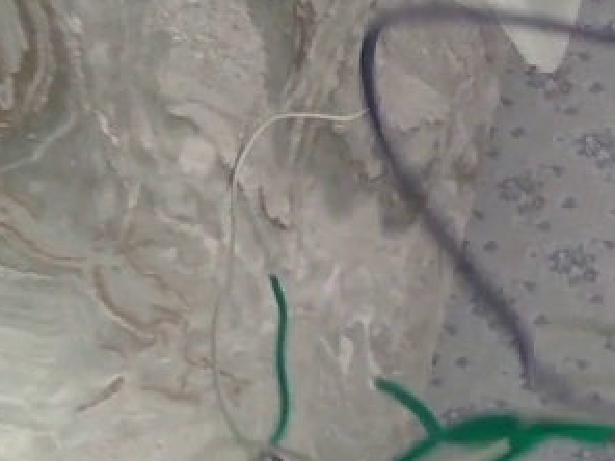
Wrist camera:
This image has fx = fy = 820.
I want to know how far pixel column 86, row 96 is from the camera. Use m. Number only. -> 0.257
I want to know how far pixel column 125, row 102 is from the camera. Use m. Number only. -> 0.273
I want to know how far pixel column 478, row 333 is from the camera. Use m. Number only. -> 0.780
I want to know how far pixel column 416, row 212 is from the camera. Use m. Number only. -> 0.580
